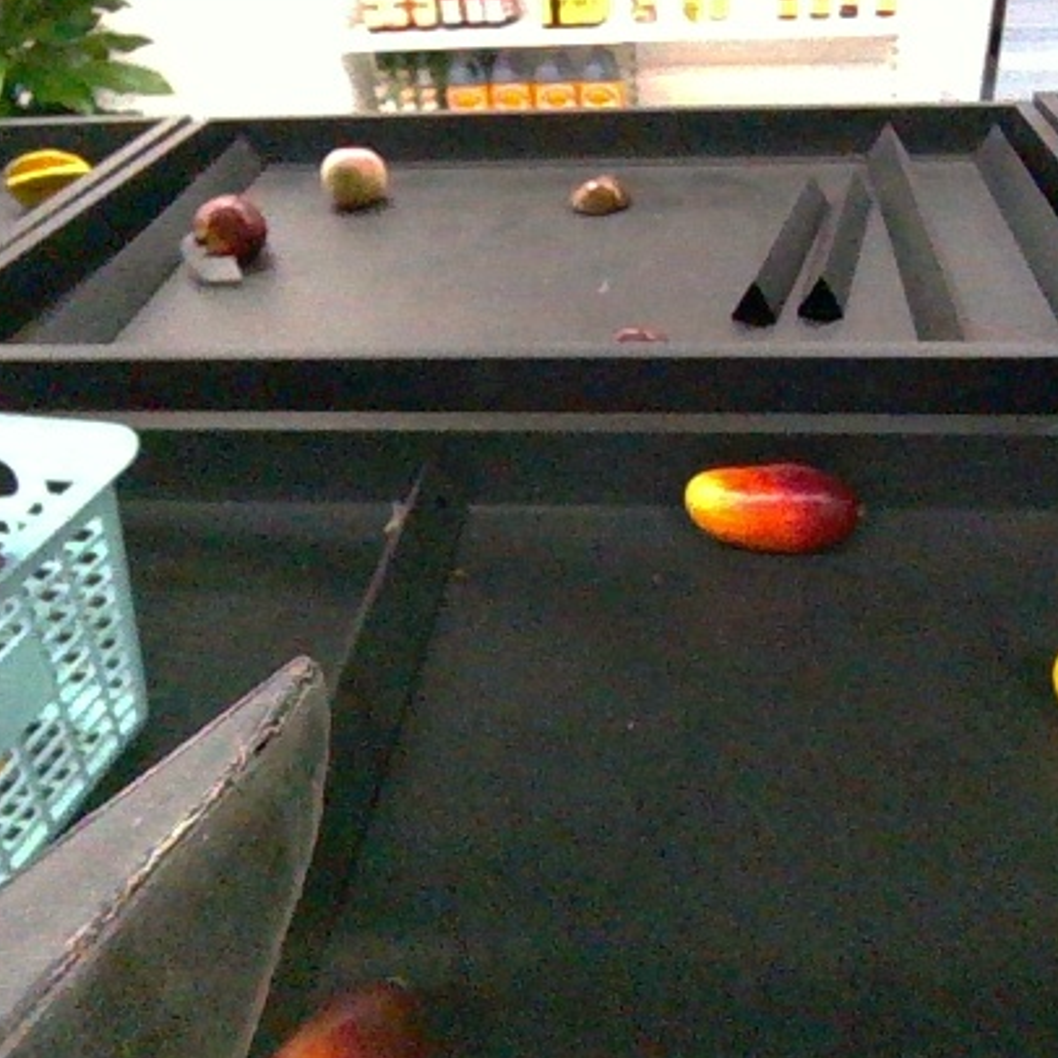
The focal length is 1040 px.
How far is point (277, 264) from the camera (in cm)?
122.6
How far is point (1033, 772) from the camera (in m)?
0.59
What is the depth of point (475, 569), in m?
0.75
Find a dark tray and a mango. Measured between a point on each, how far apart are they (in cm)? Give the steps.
Dark tray: pixel (686, 809), depth ≈ 58.1 cm
Mango: pixel (775, 509), depth ≈ 74.2 cm
Offset across the image ≈ 17.5 cm
Depth offset = 74.2 - 58.1 = 16.1 cm
Distance = sqrt(offset across the image^2 + depth offset^2) = sqrt(17.5^2 + 16.1^2) = 23.8 cm
